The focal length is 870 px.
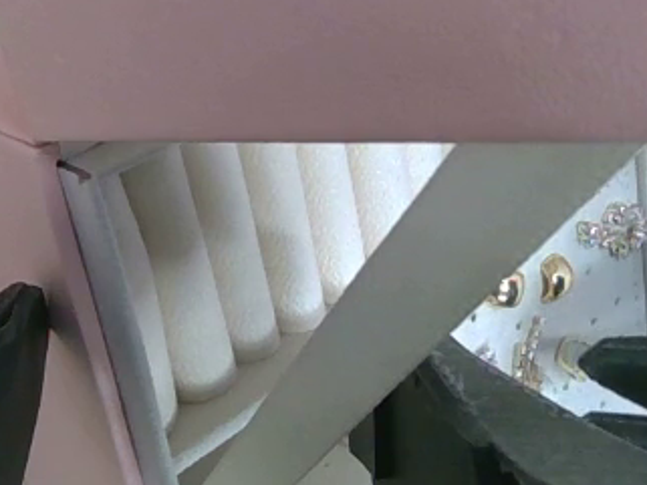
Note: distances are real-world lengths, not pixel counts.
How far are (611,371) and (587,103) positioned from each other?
6.69 inches

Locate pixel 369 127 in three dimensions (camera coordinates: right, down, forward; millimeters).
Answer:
(3, -9, 66)

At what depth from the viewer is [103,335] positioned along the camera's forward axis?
0.137 m

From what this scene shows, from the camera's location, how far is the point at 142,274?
15.1cm

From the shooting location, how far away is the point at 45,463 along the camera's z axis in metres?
0.192

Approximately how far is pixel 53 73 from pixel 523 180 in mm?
66

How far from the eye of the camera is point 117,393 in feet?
0.470

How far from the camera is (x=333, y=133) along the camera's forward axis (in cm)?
7.0

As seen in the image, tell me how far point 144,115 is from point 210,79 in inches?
0.61

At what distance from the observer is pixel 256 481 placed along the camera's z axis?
0.392 ft

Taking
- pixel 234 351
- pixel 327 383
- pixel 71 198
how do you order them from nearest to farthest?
pixel 327 383
pixel 71 198
pixel 234 351

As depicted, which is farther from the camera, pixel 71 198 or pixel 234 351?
pixel 234 351

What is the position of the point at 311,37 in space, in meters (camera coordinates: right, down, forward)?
(-0.001, -0.016, 0.066)

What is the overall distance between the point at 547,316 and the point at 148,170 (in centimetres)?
13.0

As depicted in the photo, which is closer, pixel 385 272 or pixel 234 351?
pixel 385 272

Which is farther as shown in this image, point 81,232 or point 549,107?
point 81,232

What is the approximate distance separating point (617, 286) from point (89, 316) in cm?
17.3

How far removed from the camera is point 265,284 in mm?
176

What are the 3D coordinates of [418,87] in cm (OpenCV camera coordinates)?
(0.6, -1.1, 6.0)

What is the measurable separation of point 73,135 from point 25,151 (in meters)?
0.020

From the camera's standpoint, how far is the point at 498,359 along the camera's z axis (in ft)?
0.739

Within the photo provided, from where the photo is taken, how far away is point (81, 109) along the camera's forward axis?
103mm

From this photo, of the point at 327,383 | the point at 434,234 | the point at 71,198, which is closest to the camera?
the point at 434,234
